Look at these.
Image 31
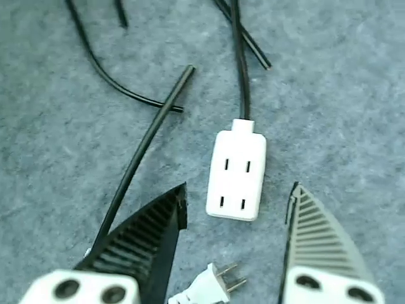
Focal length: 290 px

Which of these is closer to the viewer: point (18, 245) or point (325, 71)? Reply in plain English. Of point (325, 71) and point (18, 245), the one nearer the lens is point (325, 71).
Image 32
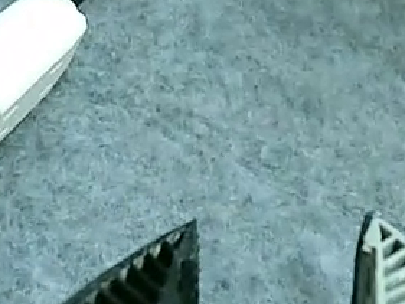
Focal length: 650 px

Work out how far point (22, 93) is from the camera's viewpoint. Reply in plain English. Point (22, 93) is at a depth of 176 millimetres.
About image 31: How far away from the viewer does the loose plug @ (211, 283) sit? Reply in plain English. The range from the camera to the loose plug @ (211, 283) is 180 millimetres.
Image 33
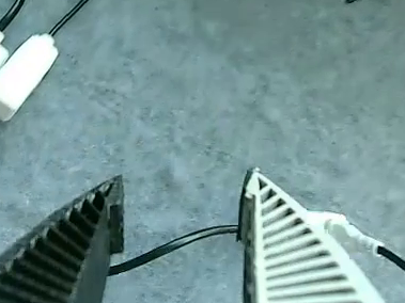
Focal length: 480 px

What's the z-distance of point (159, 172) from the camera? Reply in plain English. The distance between the lens and point (159, 172) is 313 millimetres.
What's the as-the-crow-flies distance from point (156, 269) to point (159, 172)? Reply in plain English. distance from point (156, 269) to point (159, 172) is roughly 61 millimetres
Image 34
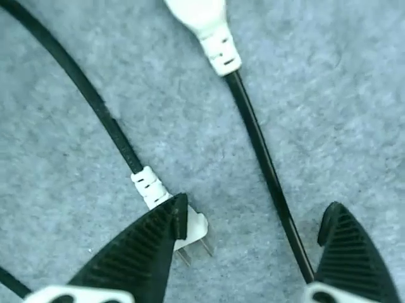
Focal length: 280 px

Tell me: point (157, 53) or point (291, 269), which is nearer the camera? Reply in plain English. Of point (157, 53) and point (291, 269), the shallower in depth is point (157, 53).
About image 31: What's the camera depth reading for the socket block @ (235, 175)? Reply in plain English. The z-distance from the camera to the socket block @ (235, 175) is 160 millimetres.
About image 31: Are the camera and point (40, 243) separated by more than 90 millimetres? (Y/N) Y
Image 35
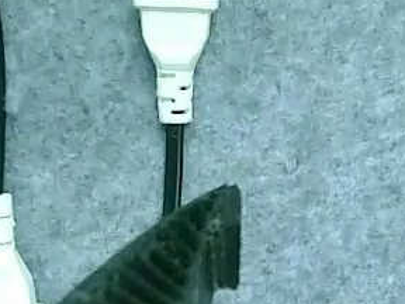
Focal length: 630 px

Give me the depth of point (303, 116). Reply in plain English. By my estimate, point (303, 116) is 194 millimetres from the camera.
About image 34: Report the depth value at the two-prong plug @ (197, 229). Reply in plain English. The z-distance from the camera to the two-prong plug @ (197, 229) is 131 millimetres.
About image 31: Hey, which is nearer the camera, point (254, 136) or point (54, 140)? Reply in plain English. When point (254, 136) and point (54, 140) are compared by distance to the camera, the closer is point (254, 136).
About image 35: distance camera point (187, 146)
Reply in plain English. Point (187, 146) sits 196 millimetres from the camera.
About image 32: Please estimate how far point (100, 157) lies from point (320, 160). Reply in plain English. A straight line from point (100, 157) to point (320, 160) would be 77 millimetres long.
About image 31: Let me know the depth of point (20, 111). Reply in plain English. The camera is separated from point (20, 111) by 185 millimetres.
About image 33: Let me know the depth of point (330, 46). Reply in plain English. Measured from the camera, point (330, 46) is 363 millimetres away.
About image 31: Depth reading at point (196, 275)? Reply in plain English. The depth of point (196, 275) is 192 millimetres.
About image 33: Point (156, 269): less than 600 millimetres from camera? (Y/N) Y
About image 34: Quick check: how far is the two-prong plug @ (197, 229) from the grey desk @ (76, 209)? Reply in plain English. Measured point to point, the two-prong plug @ (197, 229) and the grey desk @ (76, 209) are 56 millimetres apart.
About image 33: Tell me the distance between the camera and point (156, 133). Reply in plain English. The camera's distance to point (156, 133) comes out to 314 millimetres.
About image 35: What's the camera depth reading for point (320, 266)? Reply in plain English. From the lens, point (320, 266) is about 200 millimetres away.
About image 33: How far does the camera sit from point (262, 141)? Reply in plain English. By my estimate, point (262, 141) is 338 millimetres from the camera.
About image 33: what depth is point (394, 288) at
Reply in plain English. The camera's distance to point (394, 288) comes out to 361 millimetres.
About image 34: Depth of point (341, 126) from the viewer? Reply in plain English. Relative to the camera, point (341, 126) sits at a depth of 114 millimetres.
